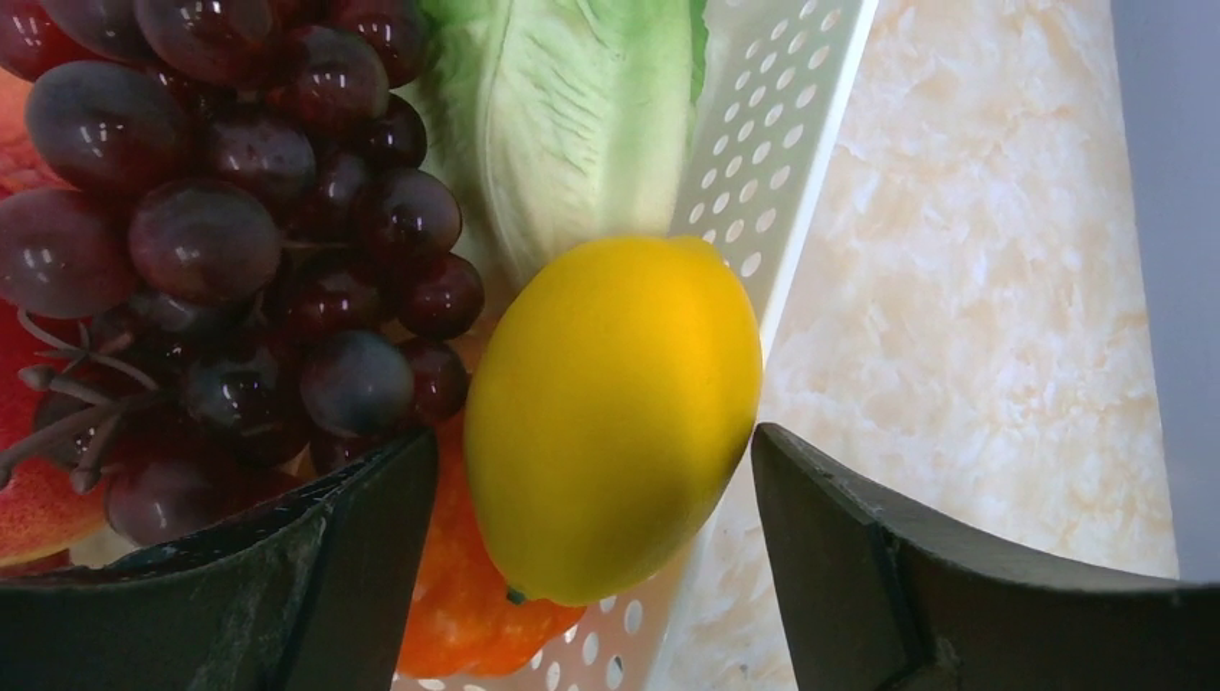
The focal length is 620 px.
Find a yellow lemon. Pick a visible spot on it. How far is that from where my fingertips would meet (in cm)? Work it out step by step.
Where the fingertips would meet: at (593, 435), depth ≈ 14.9 cm
Yellow lemon: at (612, 403), depth ≈ 11.6 cm
Forward = object depth - fingertip depth = 11.6 - 14.9 = -3.3 cm
Right of the fingertips ≈ 0.4 cm
Down from the fingertips ≈ -1.0 cm
Total distance = sqrt(forward^2 + right^2 + down^2) = sqrt((-3.3)^2 + 0.4^2 + (-1.0)^2) = 3.5 cm
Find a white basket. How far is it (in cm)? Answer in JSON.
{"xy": [786, 58], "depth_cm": 21.8}
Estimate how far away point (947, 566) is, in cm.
6.8
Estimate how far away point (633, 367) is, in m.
0.12
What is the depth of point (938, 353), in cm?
31.1
